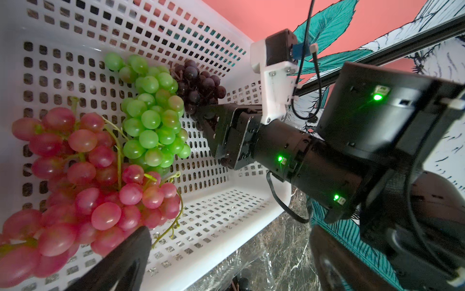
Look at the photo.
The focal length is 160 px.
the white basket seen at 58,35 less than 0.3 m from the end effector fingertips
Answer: yes
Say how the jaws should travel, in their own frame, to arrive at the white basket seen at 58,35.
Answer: left by 0.177 m, up by 0.104 m and forward by 0.136 m
